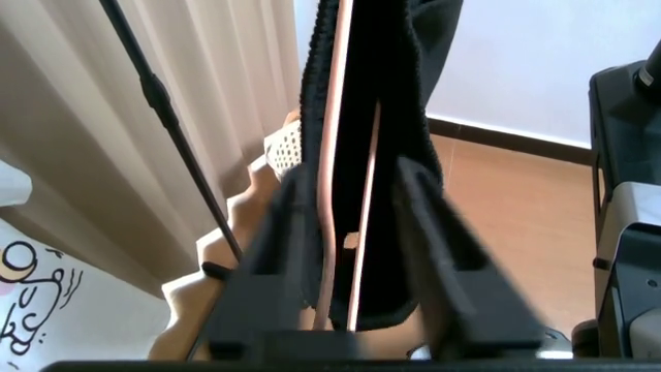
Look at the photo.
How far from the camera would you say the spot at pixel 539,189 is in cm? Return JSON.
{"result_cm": 140.5}

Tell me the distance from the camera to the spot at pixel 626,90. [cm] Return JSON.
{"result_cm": 39.9}

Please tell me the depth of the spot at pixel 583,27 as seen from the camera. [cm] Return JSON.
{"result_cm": 108.1}

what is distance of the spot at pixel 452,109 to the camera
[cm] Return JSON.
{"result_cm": 149.4}

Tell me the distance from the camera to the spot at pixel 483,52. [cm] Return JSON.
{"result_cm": 125.9}

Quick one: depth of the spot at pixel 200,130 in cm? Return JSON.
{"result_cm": 107.4}

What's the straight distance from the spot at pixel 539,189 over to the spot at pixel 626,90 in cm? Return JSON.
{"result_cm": 114.3}

